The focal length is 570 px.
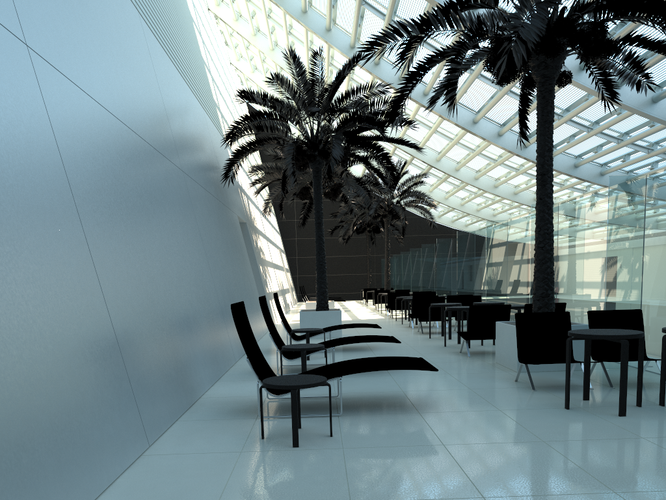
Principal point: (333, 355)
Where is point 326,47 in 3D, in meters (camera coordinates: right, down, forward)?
(-0.24, -10.94, 20.18)

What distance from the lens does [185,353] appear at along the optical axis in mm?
6662

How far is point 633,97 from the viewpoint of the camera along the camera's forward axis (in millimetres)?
13375

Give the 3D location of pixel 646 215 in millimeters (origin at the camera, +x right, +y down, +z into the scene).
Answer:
(4252, -1901, 7683)

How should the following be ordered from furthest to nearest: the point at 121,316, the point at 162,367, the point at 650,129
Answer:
the point at 650,129 → the point at 162,367 → the point at 121,316

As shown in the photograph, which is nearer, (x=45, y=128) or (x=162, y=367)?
(x=45, y=128)

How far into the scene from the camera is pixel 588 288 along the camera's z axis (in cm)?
942

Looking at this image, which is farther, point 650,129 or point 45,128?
point 650,129

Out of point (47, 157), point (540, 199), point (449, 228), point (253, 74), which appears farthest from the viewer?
point (449, 228)

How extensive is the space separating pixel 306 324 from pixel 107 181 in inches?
326

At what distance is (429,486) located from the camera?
3.71m

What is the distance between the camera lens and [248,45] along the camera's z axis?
27.4 metres

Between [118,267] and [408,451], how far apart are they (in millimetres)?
3054

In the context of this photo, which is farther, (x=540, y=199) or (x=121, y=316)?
(x=540, y=199)

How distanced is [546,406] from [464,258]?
10966 millimetres

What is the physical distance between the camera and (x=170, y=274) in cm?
690

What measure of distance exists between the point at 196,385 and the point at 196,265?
2477 millimetres

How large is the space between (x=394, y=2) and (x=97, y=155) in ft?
40.8

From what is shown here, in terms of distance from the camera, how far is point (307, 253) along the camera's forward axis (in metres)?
38.1

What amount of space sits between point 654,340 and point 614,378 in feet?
2.90

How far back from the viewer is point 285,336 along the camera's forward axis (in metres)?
14.2

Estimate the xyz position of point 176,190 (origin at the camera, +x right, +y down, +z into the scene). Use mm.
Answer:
(-2336, -2465, 8469)

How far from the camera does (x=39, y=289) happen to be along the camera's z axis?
359cm
